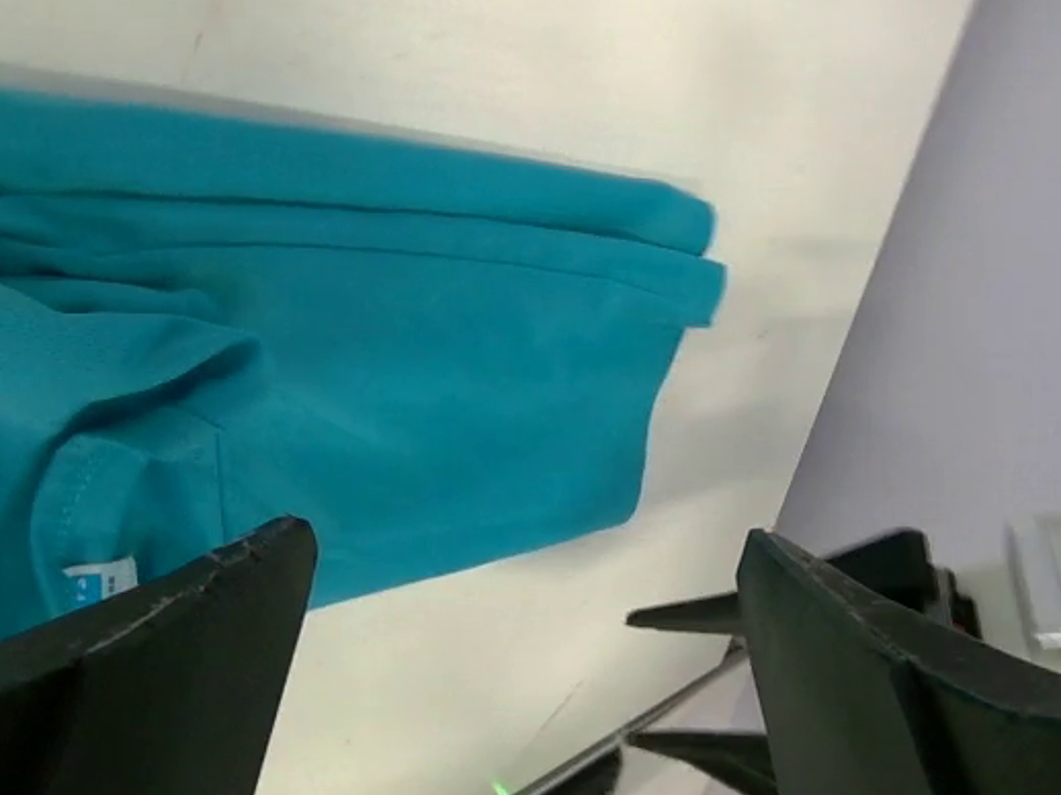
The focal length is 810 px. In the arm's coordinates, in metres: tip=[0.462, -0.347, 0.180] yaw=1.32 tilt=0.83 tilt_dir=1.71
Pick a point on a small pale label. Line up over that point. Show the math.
Small pale label: pixel (95, 578)
Going straight down, the gripper lands at: (211, 327)
Error right in the image: about -0.051 m
Error up in the image: about -0.060 m
Image right, in the arm's axes = (cos(yaw), sin(yaw)) = (cos(1.32), sin(1.32)) = (0.248, 0.969)
Image up, in the arm's axes = (-sin(yaw), cos(yaw)) = (-0.969, 0.248)
Move = error right * image right + error up * image up = -0.051 * (0.248, 0.969) + (-0.060) * (-0.969, 0.248) = (0.045, -0.064) m
Goal = tip + move = (0.462, -0.347) + (0.045, -0.064) = (0.507, -0.411) m
Distance to move = sqrt(0.045^2 + (-0.064)^2) = 0.078 m
Lined up before the move (within 0.02 m)? 0.078 >= 0.02, so no
